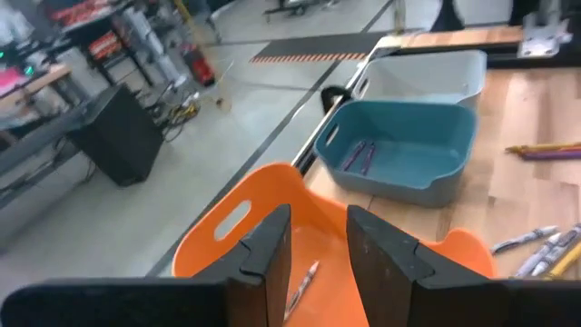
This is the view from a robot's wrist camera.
How far does point [226, 90] sit from point [45, 186] (feet)?
6.3 feet
camera to point [300, 122] distance pls
Give it in feet.
7.2 feet
Please tell me the depth of point [45, 186] as seen from the camera. Give it in feet.
8.9 feet
What's the distance from my viewpoint to point [54, 168] (feet)?
9.3 feet
Find the depth of point [300, 213]. Give it in feet.
1.4 feet
Measure how much further back point [226, 90] is relative to point [139, 195]. Give it in feet.
2.9 feet
